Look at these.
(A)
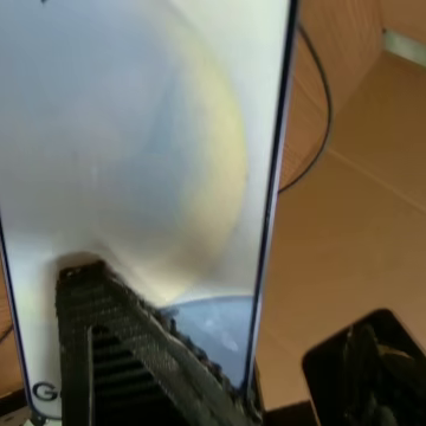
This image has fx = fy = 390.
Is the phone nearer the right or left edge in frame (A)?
left
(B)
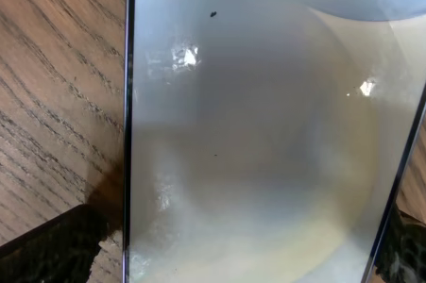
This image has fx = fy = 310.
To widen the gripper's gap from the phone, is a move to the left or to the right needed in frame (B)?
left
